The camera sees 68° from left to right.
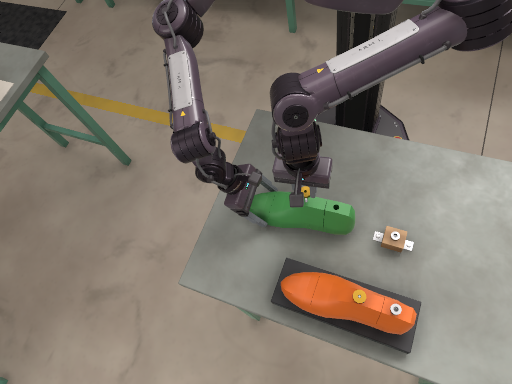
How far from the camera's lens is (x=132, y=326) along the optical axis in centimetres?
175.5

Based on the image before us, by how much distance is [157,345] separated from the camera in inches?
66.88

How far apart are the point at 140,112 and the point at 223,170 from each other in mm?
1655

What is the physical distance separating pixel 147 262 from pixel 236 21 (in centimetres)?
163.8

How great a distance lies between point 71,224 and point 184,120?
1.553 metres

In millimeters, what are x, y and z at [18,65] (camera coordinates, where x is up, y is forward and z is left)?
(478, 1444, 897)

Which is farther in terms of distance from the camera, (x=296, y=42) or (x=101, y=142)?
(x=296, y=42)

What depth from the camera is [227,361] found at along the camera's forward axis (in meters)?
1.619

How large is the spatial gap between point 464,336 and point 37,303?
1881mm

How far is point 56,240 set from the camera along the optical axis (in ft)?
6.641

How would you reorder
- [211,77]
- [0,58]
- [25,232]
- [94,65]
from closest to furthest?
[0,58], [25,232], [211,77], [94,65]

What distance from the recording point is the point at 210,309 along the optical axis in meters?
1.726

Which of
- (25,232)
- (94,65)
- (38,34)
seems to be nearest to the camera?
(25,232)

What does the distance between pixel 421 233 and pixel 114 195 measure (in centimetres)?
165.3

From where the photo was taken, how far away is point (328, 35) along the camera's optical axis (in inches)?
90.78

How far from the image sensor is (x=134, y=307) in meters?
1.792

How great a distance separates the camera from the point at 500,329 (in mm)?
800

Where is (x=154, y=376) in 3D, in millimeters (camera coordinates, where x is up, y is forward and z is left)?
(-794, 1645, 437)

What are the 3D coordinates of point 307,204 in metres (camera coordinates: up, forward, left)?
(-0.029, 0.886, -0.119)

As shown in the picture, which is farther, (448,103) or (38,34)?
(38,34)

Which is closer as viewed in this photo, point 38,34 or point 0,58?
point 0,58

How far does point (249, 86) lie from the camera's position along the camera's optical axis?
2.244 m

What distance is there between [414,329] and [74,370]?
1.554 m
